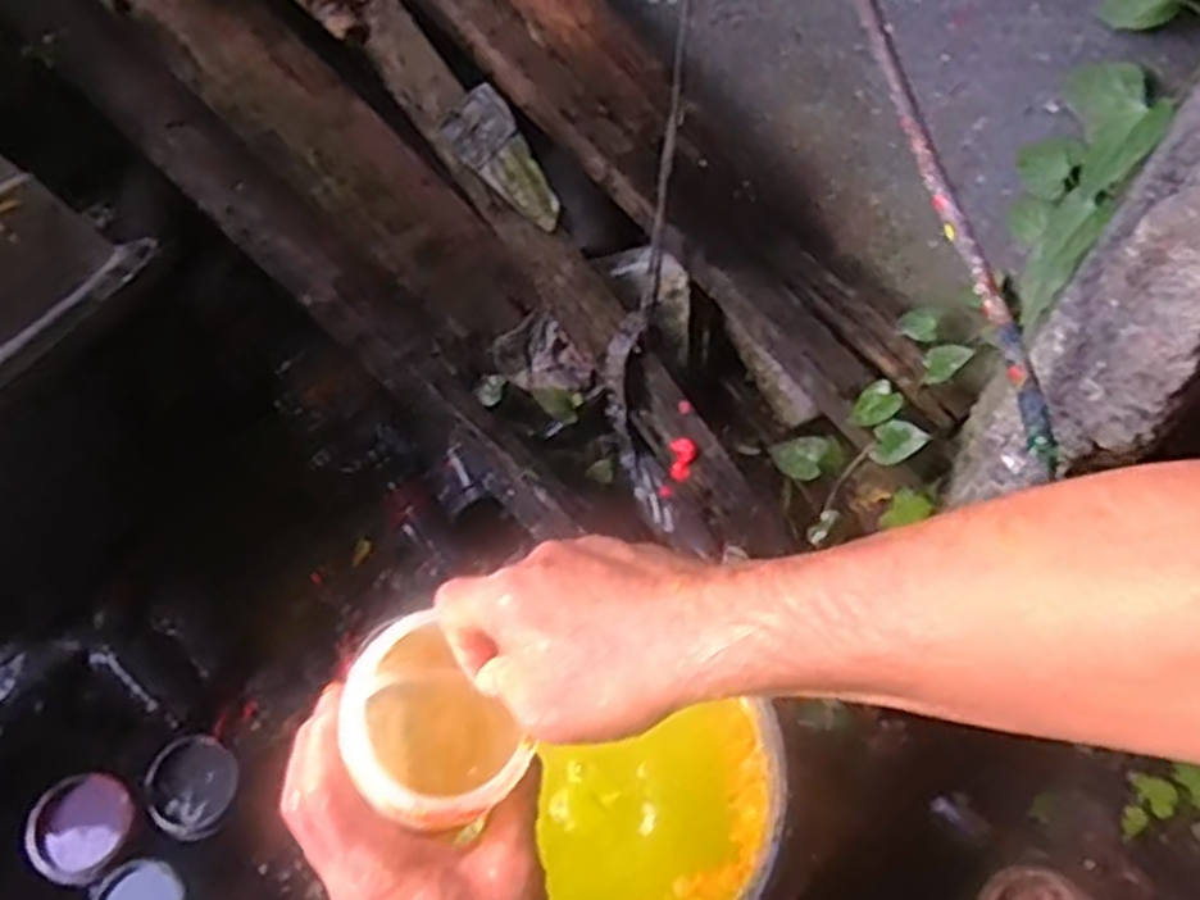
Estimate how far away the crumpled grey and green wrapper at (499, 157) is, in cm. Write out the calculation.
Edge pixels: (461, 100), (554, 231)
Actual size ~ 17.0 cm
Apparent size = sqrt((554 - 461)**2 + (231 - 100)**2) = 161 px
Focal length ~ 960 px
Depth = focal length * actual size / apparent size = 960 * 17.0 / 161 = 101.4 cm
